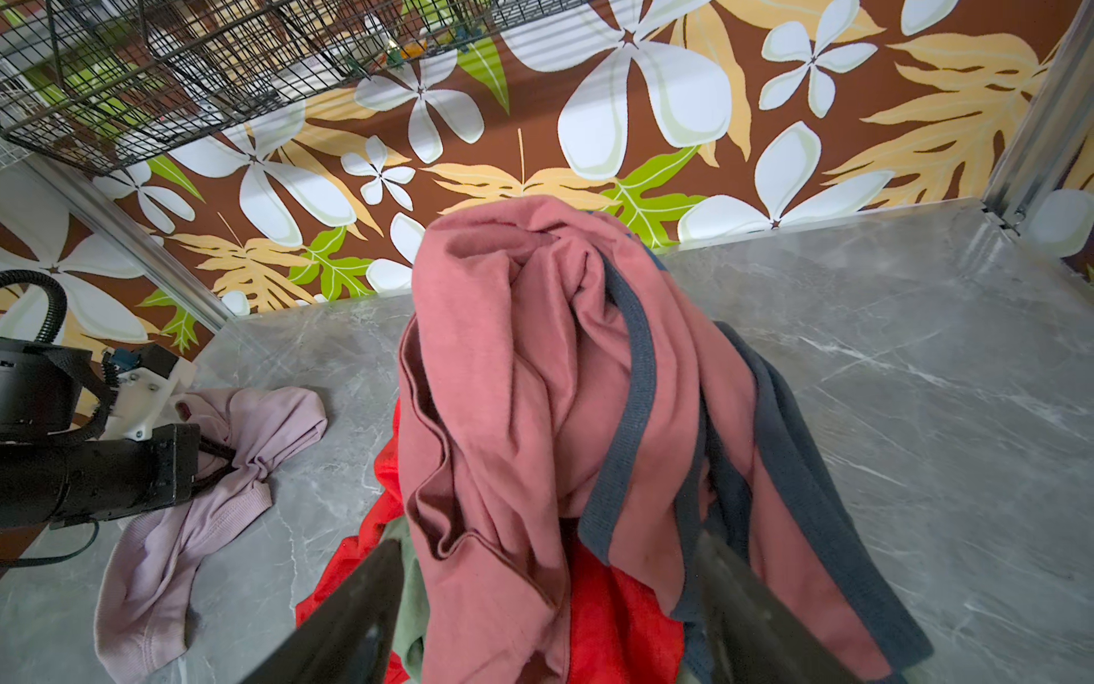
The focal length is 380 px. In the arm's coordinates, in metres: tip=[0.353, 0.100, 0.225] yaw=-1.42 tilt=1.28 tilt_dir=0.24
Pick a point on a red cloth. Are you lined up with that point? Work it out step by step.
Red cloth: at (624, 639)
Spot straight below the gripper: (622, 656)
Gap right in the image ≈ 0.000 m
Gap up in the image ≈ 0.007 m
Image right, in the arm's axes = (cos(yaw), sin(yaw)) = (cos(-1.42), sin(-1.42)) = (0.150, -0.989)
Image up, in the arm's axes = (-sin(yaw), cos(yaw)) = (0.989, 0.150)
Move = gap right × image right + gap up × image up = 0.000 × (0.150, -0.989) + 0.007 × (0.989, 0.150) = (0.007, 0.001) m
New position = tip + move = (0.353, 0.100) + (0.007, 0.001) = (0.360, 0.101) m
Distance to move = √(0.007² + 0.001²) = 0.007 m
Lined up (within 0.02 m)? 0.007 < 0.02, so yes
